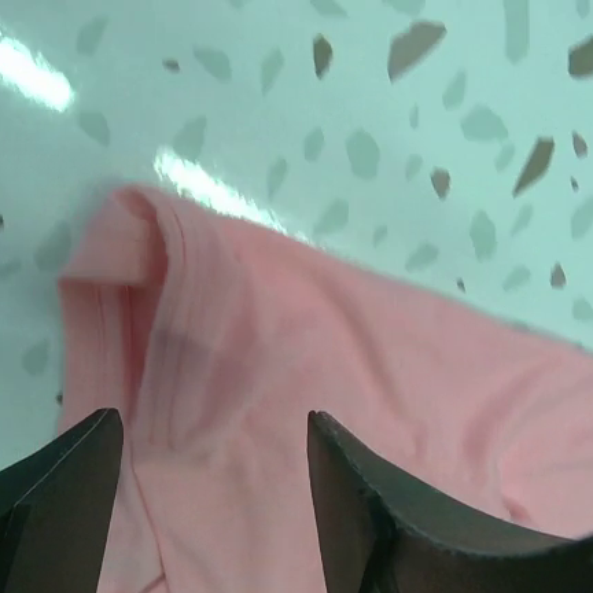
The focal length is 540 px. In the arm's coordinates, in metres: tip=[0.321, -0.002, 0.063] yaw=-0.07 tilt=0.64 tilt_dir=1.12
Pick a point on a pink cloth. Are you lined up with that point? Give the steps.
Pink cloth: pixel (213, 328)
Going straight down, the gripper lands at: (180, 367)
Offset right in the image ≈ 0.012 m
Offset up in the image ≈ 0.014 m
Image right, in the arm's axes = (cos(yaw), sin(yaw)) = (cos(-0.07), sin(-0.07)) = (0.998, -0.070)
Image up, in the arm's axes = (-sin(yaw), cos(yaw)) = (0.070, 0.998)
Move = offset right × image right + offset up × image up = 0.012 × (0.998, -0.070) + 0.014 × (0.070, 0.998) = (0.013, 0.013) m
Goal = tip + move = (0.321, -0.002) + (0.013, 0.013) = (0.334, 0.011) m
Distance to move = √(0.013² + 0.013²) = 0.018 m
Lined up (within 0.02 m)? 0.018 < 0.02, so yes
